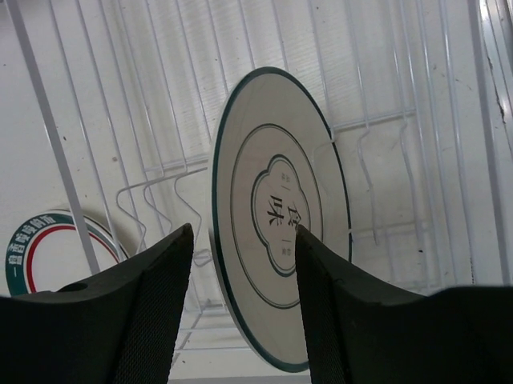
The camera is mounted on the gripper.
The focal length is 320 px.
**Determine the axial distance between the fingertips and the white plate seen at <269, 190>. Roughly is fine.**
About 5 cm

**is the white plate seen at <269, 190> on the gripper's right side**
Yes

